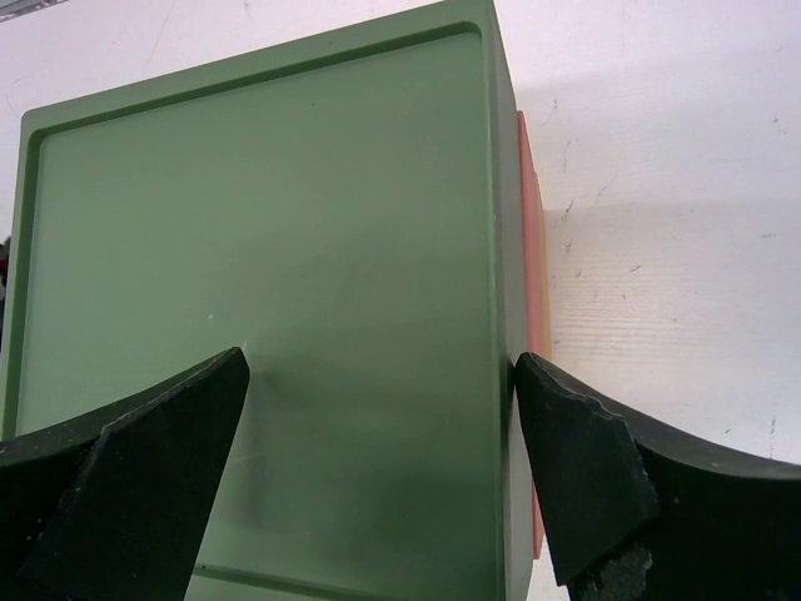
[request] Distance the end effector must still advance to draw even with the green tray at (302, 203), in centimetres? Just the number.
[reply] 4.2
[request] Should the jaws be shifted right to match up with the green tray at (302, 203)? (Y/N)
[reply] N
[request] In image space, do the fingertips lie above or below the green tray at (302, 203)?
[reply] below
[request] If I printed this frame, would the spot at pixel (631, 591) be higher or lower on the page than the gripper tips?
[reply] lower
